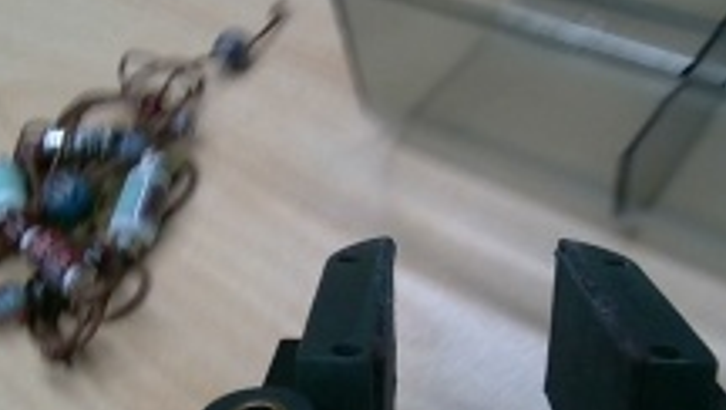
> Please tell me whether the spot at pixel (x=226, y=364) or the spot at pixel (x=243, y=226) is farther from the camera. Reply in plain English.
The spot at pixel (x=243, y=226) is farther.
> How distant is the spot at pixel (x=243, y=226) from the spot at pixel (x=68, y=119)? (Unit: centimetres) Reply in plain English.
Estimated: 6.9 centimetres.
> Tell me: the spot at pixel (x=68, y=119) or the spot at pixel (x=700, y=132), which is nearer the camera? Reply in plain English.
The spot at pixel (x=700, y=132) is nearer.
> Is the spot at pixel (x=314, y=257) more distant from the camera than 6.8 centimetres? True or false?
true
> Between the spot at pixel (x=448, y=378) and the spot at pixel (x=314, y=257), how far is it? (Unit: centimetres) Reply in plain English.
4.1 centimetres
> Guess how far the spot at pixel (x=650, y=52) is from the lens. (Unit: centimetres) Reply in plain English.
About 17.6 centimetres.
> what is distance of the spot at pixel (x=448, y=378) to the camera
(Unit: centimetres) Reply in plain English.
Its depth is about 12.8 centimetres.
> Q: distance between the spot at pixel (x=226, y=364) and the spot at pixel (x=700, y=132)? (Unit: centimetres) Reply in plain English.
It comes to 9.3 centimetres.
